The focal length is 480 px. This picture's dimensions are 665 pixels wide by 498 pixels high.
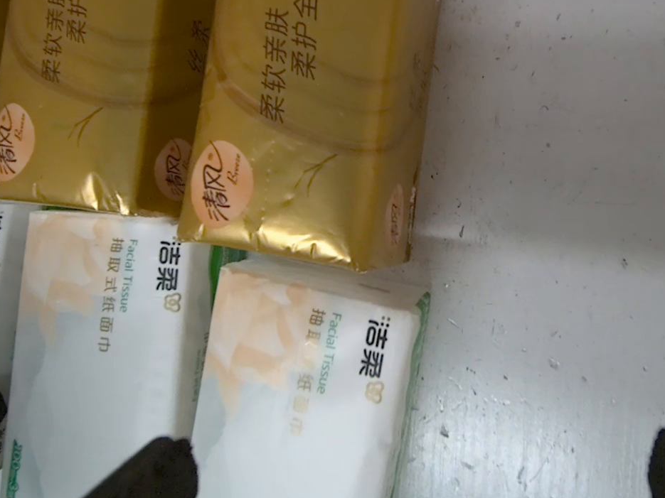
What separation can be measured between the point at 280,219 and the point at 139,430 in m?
0.118

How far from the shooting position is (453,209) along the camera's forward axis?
0.237m

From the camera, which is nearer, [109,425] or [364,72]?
[364,72]

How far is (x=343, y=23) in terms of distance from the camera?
177 mm

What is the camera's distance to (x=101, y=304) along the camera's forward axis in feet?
0.795

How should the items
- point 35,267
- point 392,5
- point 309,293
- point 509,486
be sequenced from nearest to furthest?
point 392,5
point 309,293
point 509,486
point 35,267

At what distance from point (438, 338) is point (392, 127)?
0.353 feet

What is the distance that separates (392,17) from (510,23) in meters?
0.087

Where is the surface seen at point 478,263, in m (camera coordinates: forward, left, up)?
(0.233, -0.075, -0.006)

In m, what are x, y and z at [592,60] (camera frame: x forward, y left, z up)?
(0.210, -0.128, 0.086)

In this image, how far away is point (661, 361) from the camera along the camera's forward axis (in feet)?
0.673

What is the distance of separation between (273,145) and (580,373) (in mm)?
171

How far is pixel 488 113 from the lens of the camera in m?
0.228

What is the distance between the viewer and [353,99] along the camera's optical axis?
17.9 cm

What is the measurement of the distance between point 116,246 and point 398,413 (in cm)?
14.6

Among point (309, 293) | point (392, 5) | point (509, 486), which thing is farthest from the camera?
point (509, 486)

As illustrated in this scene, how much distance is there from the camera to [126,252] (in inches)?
9.40

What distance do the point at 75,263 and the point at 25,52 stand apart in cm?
9.0

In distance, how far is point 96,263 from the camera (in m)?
0.243

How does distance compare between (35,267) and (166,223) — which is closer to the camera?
(166,223)

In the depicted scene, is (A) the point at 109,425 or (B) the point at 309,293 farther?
(A) the point at 109,425

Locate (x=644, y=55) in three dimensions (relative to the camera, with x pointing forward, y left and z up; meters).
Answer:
(0.202, -0.151, 0.087)

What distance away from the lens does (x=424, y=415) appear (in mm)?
245
